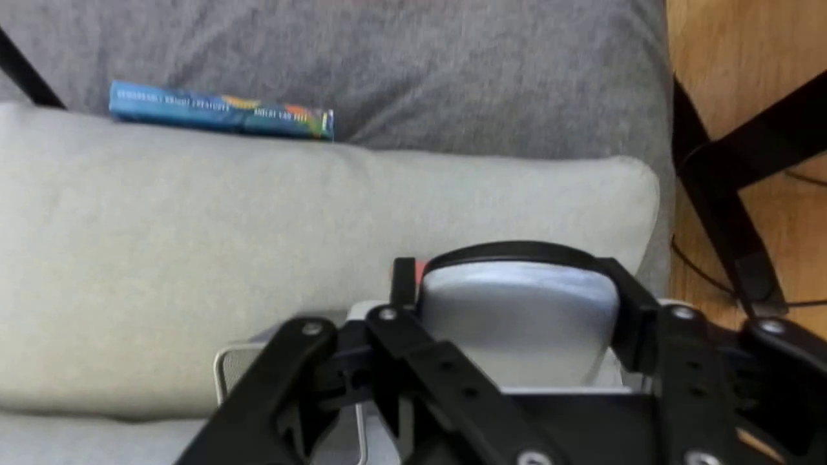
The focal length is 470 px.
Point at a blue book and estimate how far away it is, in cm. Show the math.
Location: (220, 112)
Endpoints: (109, 99), (333, 130)
Size in the image = √((333 − 109)² + (130 − 99)²) = 226 px
Real size ≈ 25.8 cm
Depth = focal length × real size / size in the image = 470 × 25.8 / 226 = 53.7 cm
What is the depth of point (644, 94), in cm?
67.6
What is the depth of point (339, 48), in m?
0.70
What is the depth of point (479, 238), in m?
0.43
